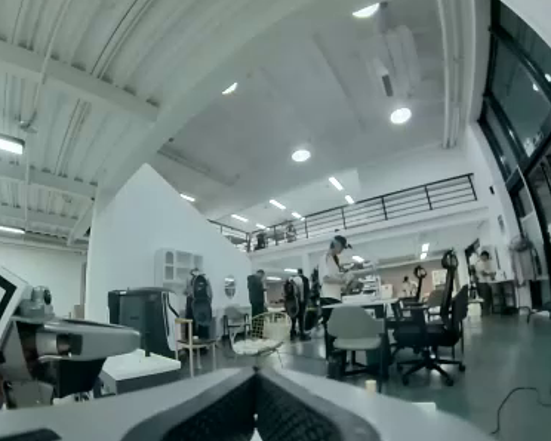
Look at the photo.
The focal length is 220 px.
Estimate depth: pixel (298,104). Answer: 540.7 cm
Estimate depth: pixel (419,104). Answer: 490.7 cm
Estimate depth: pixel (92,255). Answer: 222.5 cm
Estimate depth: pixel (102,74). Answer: 140.5 cm
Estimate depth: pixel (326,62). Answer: 441.5 cm
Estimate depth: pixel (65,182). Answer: 242.4 cm
